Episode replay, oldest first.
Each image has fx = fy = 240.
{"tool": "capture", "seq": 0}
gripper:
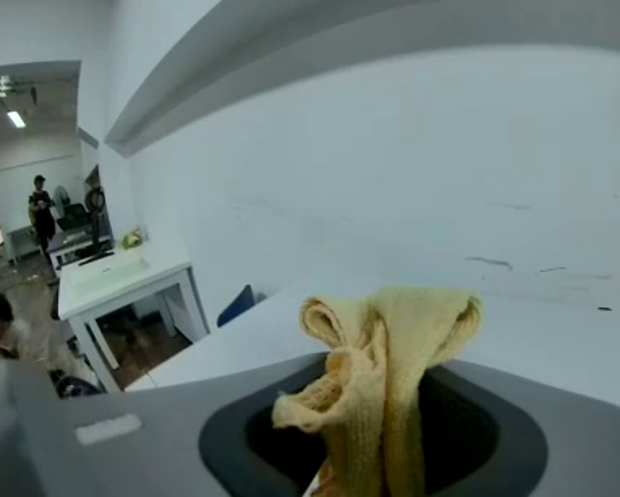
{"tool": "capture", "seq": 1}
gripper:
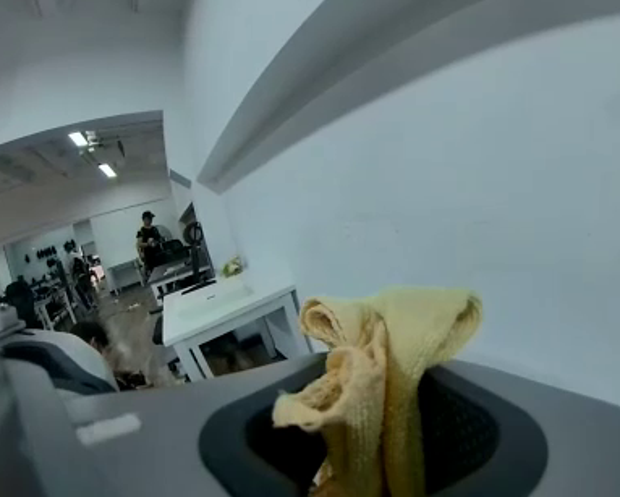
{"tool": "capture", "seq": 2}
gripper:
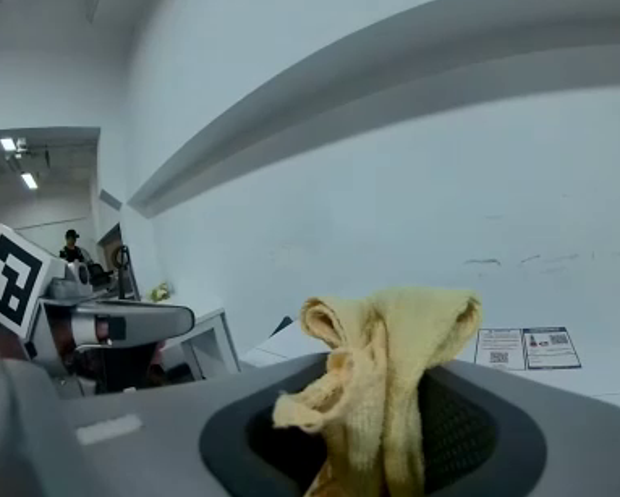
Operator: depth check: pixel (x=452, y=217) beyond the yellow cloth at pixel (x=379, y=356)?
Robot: Yes
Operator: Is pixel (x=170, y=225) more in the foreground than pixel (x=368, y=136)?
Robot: No
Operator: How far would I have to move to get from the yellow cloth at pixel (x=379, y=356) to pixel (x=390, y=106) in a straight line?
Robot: Straight line: 612 millimeters.
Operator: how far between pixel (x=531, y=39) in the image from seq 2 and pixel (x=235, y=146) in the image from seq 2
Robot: Looks like 1028 millimeters.
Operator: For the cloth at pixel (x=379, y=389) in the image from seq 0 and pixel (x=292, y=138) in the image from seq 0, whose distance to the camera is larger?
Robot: Pixel (x=292, y=138) in the image from seq 0, it's more distant.
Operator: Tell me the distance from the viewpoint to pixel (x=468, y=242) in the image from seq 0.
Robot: Maybe 341 millimeters.
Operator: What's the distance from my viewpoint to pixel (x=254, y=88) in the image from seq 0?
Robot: Looks like 590 millimeters.
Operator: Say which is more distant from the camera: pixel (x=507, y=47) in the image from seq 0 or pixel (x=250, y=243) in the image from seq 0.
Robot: Pixel (x=250, y=243) in the image from seq 0, it's more distant.
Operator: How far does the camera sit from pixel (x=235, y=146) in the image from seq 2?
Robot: The depth is 976 millimeters.
